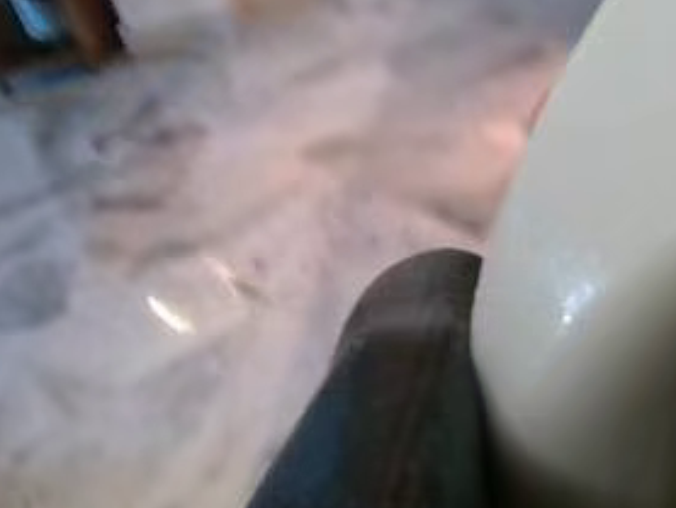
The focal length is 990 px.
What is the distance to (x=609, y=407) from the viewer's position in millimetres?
60

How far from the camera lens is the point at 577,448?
2.48 inches

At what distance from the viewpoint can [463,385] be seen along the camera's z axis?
0.233 ft

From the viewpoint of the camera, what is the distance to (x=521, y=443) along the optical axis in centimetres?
6.6
